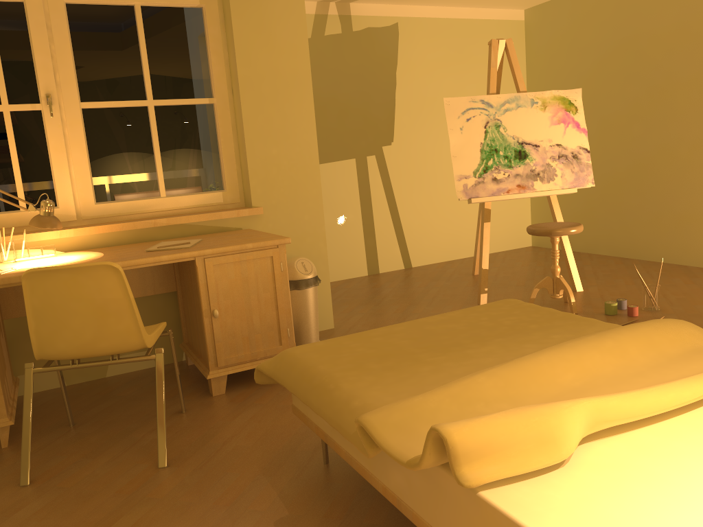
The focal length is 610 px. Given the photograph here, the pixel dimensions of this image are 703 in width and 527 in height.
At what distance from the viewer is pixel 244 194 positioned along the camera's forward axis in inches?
148

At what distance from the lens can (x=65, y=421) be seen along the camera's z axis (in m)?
2.80

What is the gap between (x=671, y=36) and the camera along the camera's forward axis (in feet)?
15.7

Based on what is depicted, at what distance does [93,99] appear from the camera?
3.32 meters

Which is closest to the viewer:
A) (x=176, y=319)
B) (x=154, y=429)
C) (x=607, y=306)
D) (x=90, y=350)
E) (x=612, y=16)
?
(x=90, y=350)

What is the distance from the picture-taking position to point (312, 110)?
3.74 metres

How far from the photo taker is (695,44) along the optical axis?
15.1 feet

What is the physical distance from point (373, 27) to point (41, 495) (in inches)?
179

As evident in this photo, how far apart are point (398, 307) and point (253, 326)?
1603mm

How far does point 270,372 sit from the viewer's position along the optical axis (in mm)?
2156

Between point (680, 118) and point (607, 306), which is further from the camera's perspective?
point (680, 118)

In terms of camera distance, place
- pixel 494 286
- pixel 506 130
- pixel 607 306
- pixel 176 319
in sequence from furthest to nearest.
pixel 494 286 → pixel 506 130 → pixel 607 306 → pixel 176 319

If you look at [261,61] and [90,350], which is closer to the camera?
[90,350]

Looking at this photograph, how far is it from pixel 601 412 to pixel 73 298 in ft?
5.99

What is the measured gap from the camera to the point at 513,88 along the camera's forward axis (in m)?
6.15

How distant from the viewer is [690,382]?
4.97 ft

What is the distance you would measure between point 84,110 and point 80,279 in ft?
4.85

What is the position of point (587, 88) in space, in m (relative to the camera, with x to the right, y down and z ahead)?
(2.15, -1.60, 5.56)

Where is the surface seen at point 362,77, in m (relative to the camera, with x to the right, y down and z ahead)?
(0.10, -1.65, 5.39)

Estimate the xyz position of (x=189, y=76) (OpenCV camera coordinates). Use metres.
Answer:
(-0.94, -1.09, 3.54)

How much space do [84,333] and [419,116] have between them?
13.5 ft

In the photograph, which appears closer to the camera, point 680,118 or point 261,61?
point 261,61

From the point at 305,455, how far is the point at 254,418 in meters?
0.45
